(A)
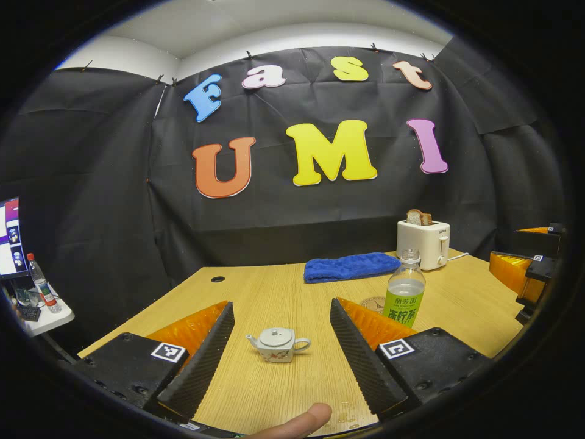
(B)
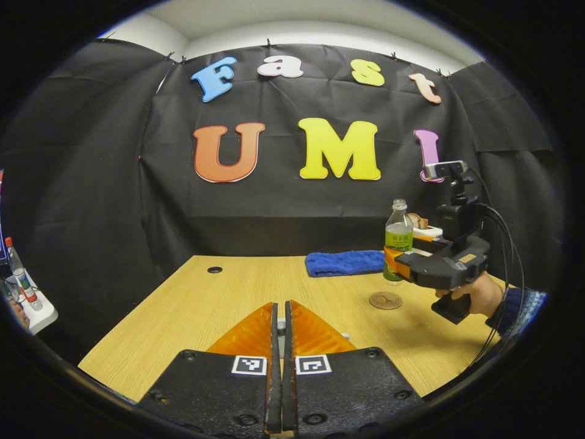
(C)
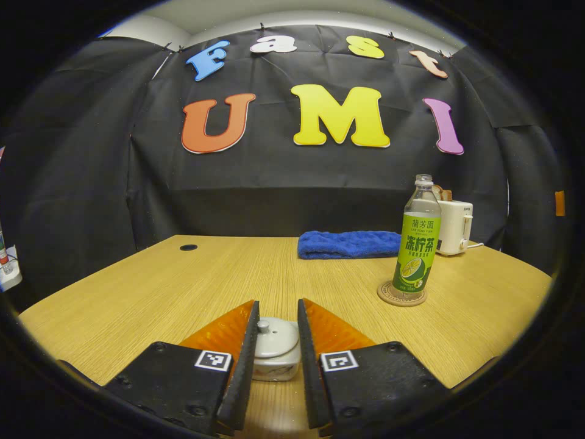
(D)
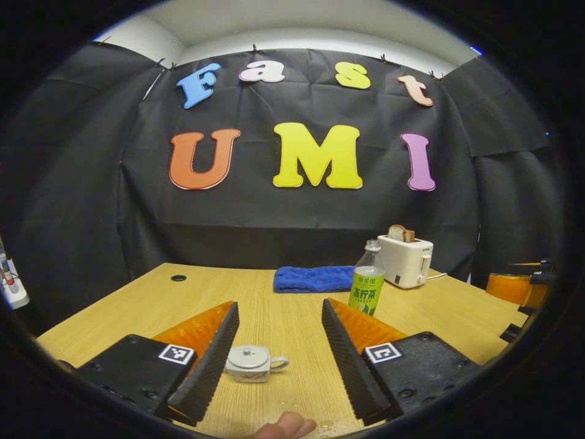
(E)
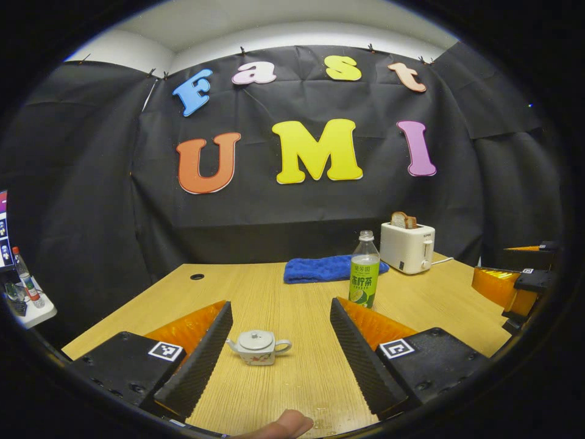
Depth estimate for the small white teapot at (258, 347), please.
The small white teapot at (258, 347) has a depth from the camera of 21.1 cm.
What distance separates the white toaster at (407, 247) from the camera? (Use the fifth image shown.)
Along the camera's viewing axis, the white toaster at (407, 247) is 51.5 cm out.
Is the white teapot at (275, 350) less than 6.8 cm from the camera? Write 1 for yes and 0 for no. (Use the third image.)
0
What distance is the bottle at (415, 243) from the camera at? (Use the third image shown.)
The z-distance from the camera to the bottle at (415, 243) is 22.3 cm.
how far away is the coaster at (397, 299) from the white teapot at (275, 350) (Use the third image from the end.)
The vector from the white teapot at (275, 350) to the coaster at (397, 299) has a length of 23.1 cm.
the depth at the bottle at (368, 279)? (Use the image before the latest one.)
The range from the camera to the bottle at (368, 279) is 29.8 cm.
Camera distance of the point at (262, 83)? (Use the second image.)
Looking through the camera, the point at (262, 83) is about 70.9 cm away.
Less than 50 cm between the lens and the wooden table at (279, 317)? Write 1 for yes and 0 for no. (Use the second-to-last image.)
1
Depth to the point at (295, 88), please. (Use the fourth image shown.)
Seen from the camera, the point at (295, 88) lies at a depth of 70.9 cm.
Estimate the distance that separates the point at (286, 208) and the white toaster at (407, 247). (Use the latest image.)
In the real scene, the point at (286, 208) and the white toaster at (407, 247) are separated by 45.6 cm, point to point.
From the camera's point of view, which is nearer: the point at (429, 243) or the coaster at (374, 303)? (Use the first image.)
Depth-wise, of the point at (429, 243) and the coaster at (374, 303), the nearer is the coaster at (374, 303).
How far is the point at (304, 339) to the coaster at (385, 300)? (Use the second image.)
The straight-line distance between the point at (304, 339) and the coaster at (385, 300) is 42.5 cm.
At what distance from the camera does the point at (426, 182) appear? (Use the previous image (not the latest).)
Relative to the camera, the point at (426, 182) sits at a depth of 68.0 cm.
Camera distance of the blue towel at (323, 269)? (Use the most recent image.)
The distance between the lens and the blue towel at (323, 269) is 60.0 cm.
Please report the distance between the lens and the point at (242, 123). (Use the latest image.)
Along the camera's viewing axis, the point at (242, 123) is 74.3 cm out.
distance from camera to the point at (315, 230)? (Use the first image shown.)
The camera sees the point at (315, 230) at a depth of 74.2 cm.
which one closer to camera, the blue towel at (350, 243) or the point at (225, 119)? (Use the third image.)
Between the blue towel at (350, 243) and the point at (225, 119), the one more in the foreground is the blue towel at (350, 243).
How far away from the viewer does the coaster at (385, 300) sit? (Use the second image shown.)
The depth of the coaster at (385, 300) is 41.0 cm.
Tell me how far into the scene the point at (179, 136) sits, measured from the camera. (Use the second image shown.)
The camera's distance to the point at (179, 136) comes out to 68.5 cm.
